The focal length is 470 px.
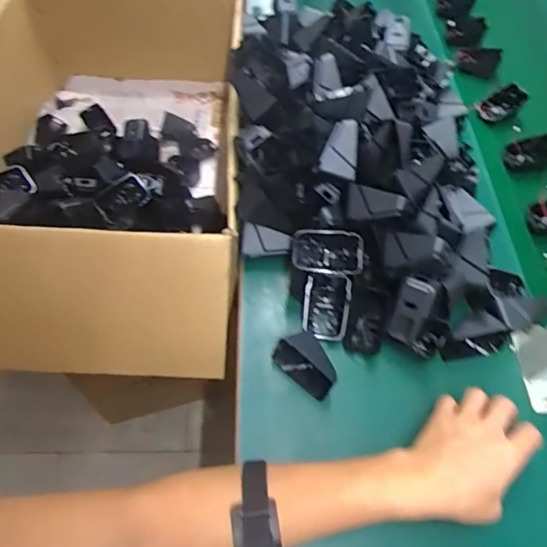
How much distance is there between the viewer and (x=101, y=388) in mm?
1158

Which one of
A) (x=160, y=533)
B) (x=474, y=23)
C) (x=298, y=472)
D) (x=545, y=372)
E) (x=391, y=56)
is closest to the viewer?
(x=160, y=533)

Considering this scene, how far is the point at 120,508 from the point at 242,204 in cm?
31.5

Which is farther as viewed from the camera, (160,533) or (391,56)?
(391,56)

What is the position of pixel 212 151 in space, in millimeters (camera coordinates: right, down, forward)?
(-113, -226, 865)

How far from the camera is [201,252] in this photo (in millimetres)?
505

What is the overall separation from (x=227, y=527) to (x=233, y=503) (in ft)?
0.058

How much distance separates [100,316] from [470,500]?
1.352ft

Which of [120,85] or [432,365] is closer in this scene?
[432,365]

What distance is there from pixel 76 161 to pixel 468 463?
0.649 m

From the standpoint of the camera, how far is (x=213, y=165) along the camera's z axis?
85.0 cm

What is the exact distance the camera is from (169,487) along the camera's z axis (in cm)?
37.8

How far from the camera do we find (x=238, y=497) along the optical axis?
1.225 feet

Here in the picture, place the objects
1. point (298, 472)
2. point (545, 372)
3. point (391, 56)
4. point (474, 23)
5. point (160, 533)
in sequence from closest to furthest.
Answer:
1. point (160, 533)
2. point (298, 472)
3. point (545, 372)
4. point (391, 56)
5. point (474, 23)

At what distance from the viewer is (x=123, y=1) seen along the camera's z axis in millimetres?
769

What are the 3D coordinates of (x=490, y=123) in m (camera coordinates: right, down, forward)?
(0.354, -0.244, 0.759)

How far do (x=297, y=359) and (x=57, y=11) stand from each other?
700 mm

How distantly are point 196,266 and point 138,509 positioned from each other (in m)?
0.245

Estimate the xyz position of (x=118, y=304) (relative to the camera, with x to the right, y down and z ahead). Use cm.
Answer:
(-17.5, 3.5, 52.8)

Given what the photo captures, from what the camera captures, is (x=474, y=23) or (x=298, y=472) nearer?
(x=298, y=472)

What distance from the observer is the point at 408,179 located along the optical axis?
51.1 cm

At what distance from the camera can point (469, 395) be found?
44.6 centimetres

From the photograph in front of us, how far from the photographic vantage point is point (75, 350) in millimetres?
544
